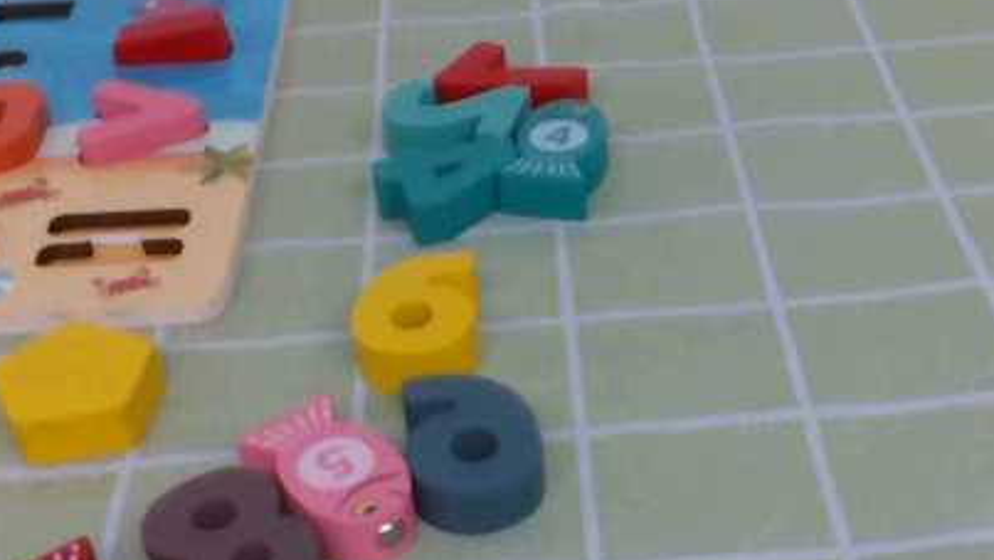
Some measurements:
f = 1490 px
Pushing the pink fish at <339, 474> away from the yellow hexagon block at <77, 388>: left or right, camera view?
right
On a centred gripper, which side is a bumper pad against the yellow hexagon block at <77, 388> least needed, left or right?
right
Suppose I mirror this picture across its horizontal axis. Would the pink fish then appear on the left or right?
left
